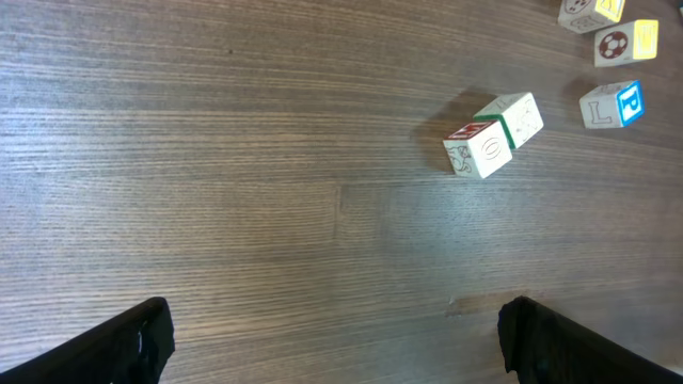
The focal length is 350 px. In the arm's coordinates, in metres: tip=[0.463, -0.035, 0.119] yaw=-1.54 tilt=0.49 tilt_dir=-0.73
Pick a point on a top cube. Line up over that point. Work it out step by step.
Top cube: at (577, 20)
Spot straight below the gripper: (268, 224)
Offset right in the image ≈ 0.243 m
Offset up in the image ≈ 0.153 m
Image right, in the arm's axes = (cos(yaw), sin(yaw)) = (cos(-1.54), sin(-1.54)) = (0.031, -1.000)
Image up, in the arm's axes = (-sin(yaw), cos(yaw)) = (1.000, 0.031)
Move = offset right × image right + offset up × image up = 0.243 × (0.031, -1.000) + 0.153 × (1.000, 0.031) = (0.161, -0.238) m
Goal = tip + move = (0.463, -0.035) + (0.161, -0.238) = (0.624, -0.273) m
Distance to move = √(0.161² + (-0.238)²) = 0.287 m
Lined up before moving (within 0.02 m)? 0.287 ≥ 0.02, so no
